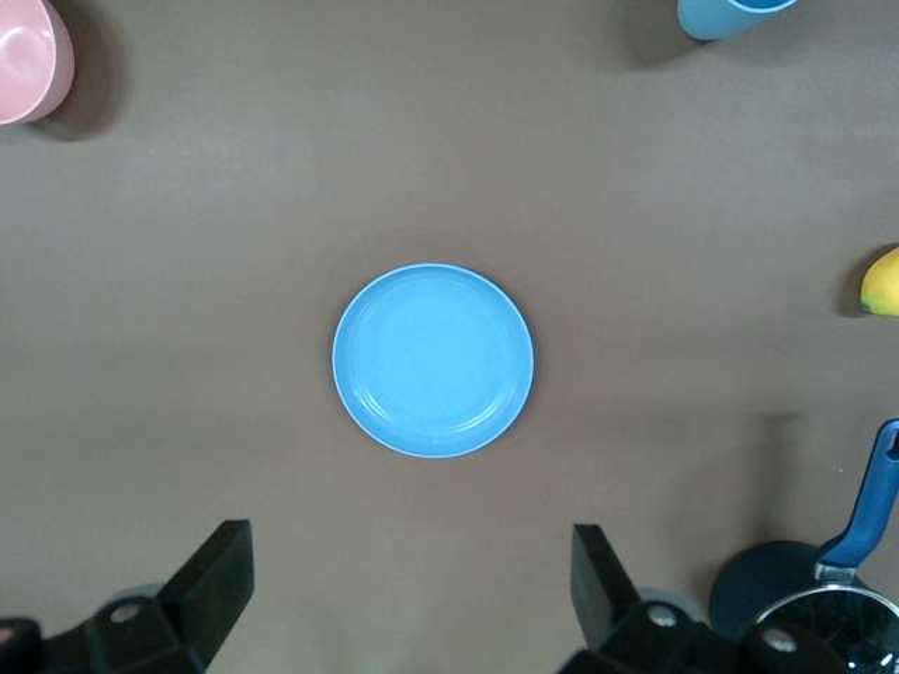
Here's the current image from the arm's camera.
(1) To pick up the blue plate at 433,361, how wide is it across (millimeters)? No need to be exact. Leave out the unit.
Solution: 202
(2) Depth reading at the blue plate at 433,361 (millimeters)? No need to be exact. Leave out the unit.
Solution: 556
